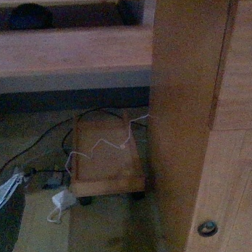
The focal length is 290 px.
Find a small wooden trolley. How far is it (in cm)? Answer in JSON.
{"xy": [105, 154], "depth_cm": 115.8}
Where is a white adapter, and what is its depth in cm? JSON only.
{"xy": [61, 201], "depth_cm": 101.6}
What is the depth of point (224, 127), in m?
0.45
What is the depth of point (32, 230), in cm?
93.6
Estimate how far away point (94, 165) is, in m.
1.10
